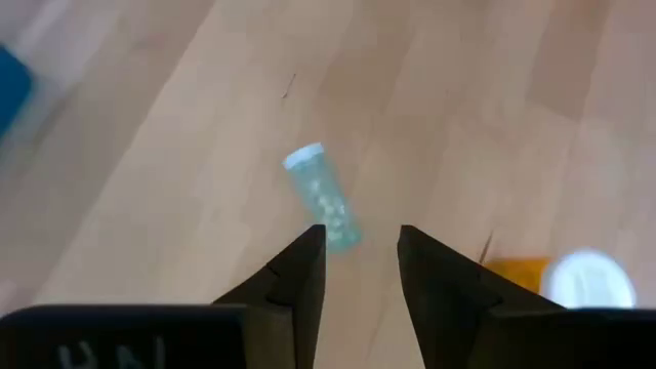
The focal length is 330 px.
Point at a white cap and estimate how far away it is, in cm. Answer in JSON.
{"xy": [586, 282], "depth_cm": 15.4}
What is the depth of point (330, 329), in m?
0.195
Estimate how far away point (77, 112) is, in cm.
20.2
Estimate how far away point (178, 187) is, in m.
0.201
